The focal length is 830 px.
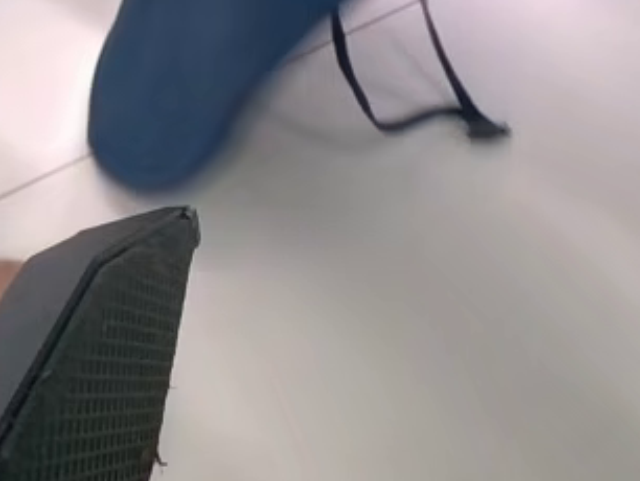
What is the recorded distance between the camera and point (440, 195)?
39.6 cm

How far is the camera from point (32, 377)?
68mm

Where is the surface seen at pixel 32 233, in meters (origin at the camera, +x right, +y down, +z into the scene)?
(-0.123, -0.004, 0.368)

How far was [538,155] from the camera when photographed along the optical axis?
0.419 meters

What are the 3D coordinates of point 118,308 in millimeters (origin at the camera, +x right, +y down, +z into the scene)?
(-19, 6, 81)

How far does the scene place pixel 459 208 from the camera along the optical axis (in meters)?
0.392

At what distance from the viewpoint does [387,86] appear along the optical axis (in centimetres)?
44.7

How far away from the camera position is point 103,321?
7.8cm

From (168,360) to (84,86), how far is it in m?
0.368

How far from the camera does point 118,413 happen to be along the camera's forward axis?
8.1 cm

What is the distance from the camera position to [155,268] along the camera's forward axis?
0.092 metres

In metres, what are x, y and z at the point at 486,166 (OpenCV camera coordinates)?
(0.084, -0.038, 0.411)

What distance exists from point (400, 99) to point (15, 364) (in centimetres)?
38.7

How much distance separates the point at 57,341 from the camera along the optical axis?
72 millimetres
